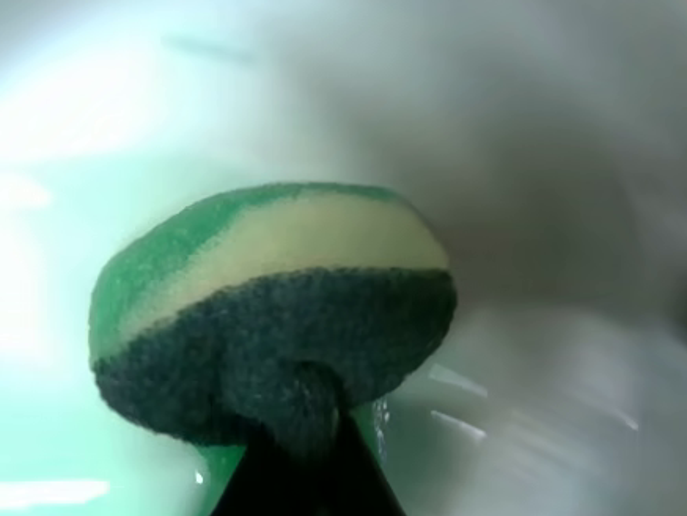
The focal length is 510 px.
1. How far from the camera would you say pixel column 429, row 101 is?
around 95 mm
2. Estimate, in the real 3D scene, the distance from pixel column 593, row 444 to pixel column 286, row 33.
around 107 mm
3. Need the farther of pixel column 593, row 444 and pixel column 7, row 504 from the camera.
pixel column 593, row 444
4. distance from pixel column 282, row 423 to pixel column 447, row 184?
around 53 mm
